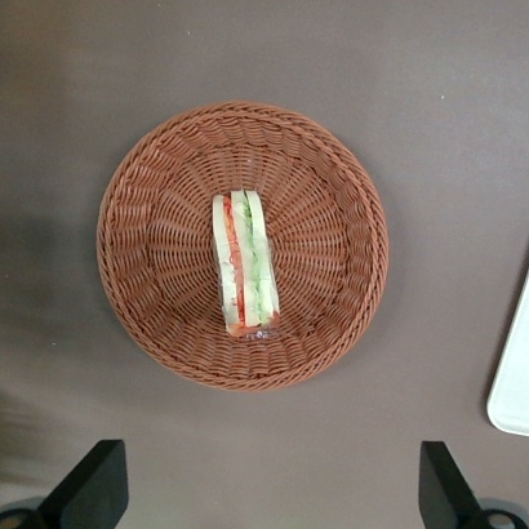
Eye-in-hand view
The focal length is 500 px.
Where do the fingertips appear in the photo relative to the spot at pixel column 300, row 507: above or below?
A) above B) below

A)

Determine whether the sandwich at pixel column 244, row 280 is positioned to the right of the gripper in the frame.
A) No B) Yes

A)

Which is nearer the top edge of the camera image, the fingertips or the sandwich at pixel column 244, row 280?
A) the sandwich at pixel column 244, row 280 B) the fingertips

A)

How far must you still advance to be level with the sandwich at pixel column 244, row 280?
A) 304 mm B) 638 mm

A)

